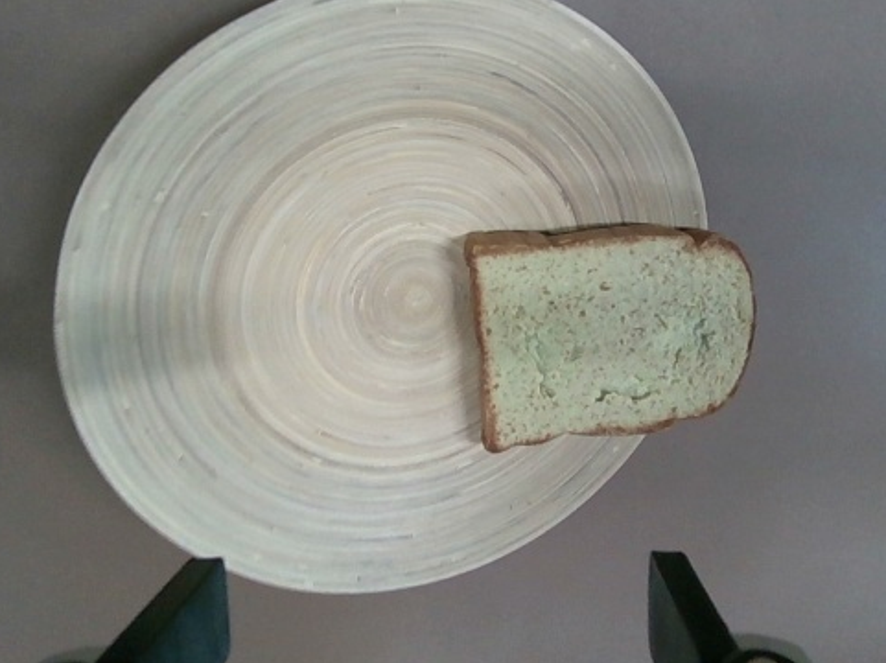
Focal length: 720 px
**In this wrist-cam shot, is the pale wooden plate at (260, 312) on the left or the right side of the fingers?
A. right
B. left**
B

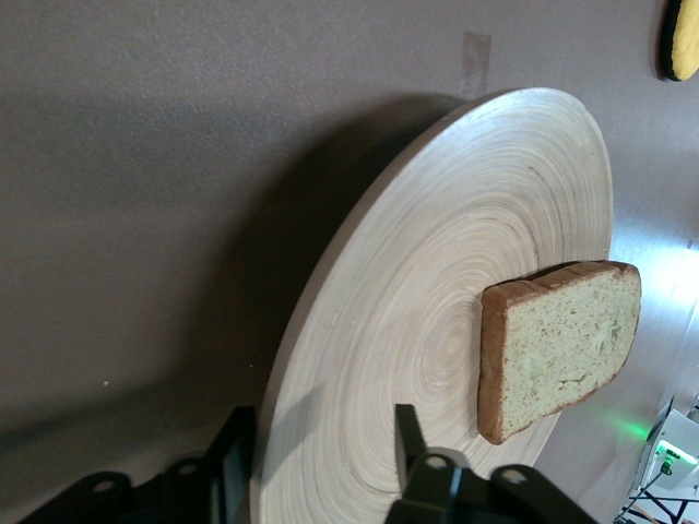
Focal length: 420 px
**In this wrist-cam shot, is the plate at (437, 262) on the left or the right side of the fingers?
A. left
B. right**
B

